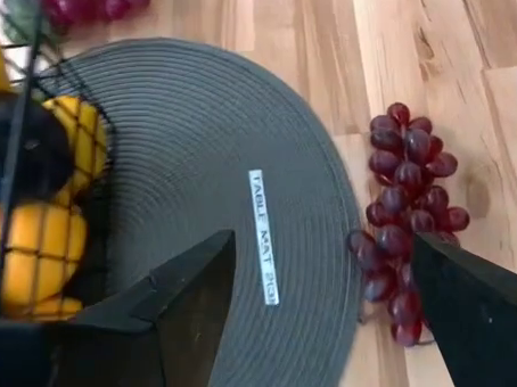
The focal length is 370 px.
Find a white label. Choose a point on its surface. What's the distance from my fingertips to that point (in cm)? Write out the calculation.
Where the fingertips would meet: pixel (331, 250), depth ≈ 11.0 cm
White label: pixel (262, 252), depth ≈ 25.8 cm
Ahead = object depth - fingertip depth = 25.8 - 11.0 = 14.8 cm
Right of the fingertips ≈ -3.5 cm
Down from the fingertips ≈ 2.7 cm
Straight-line distance = √(ahead² + right² + down²) = √(14.8² + (-3.5)² + 2.7²) = 15.4 cm
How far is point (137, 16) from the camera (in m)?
0.334
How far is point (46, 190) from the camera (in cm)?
20.4
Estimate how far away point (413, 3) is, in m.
0.305
